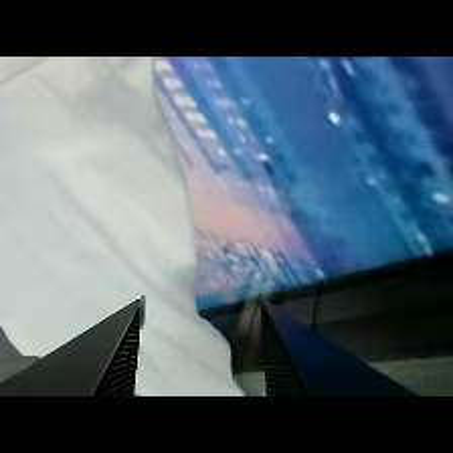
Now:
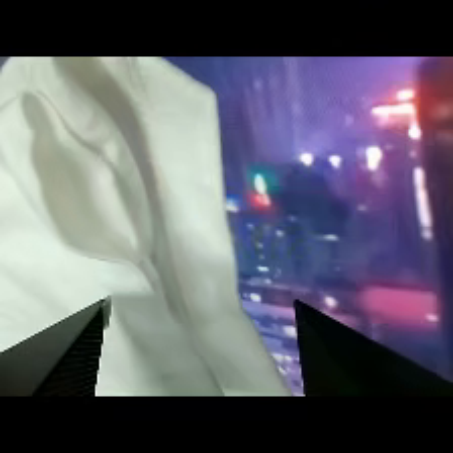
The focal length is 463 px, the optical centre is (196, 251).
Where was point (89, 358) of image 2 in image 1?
on the gripper
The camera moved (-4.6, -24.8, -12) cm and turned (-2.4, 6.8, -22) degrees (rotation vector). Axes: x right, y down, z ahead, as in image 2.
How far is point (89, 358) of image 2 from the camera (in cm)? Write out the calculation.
Match in image 1: it moves with the camera, so can't triangulate
Estimated depth ≈ 17.3 cm
